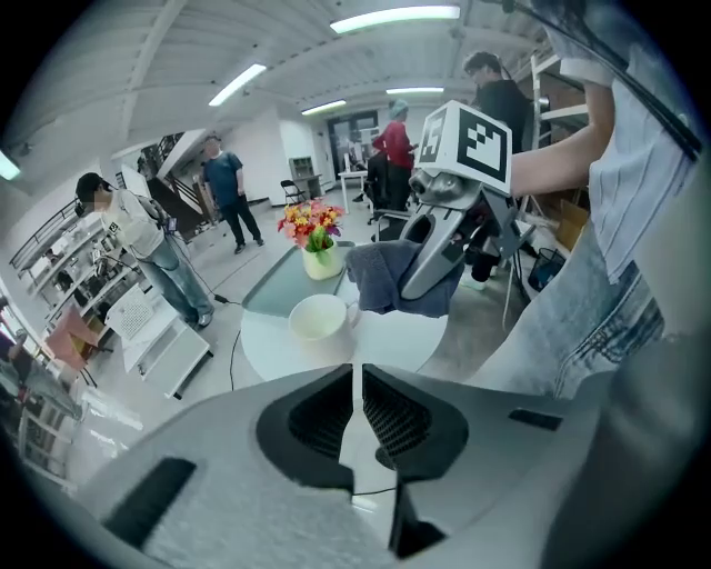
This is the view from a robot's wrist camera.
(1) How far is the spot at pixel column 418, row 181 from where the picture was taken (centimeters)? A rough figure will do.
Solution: I'd say 15cm.
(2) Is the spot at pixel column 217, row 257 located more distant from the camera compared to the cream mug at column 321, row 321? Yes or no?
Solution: yes
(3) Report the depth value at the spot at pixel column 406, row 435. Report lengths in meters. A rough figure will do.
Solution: About 0.07m.
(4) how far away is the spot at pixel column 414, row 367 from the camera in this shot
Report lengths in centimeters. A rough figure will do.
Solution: It's about 24cm away.
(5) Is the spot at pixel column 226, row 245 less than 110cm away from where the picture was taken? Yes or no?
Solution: no
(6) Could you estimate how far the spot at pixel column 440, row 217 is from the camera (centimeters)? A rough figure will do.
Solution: 14cm from the camera.
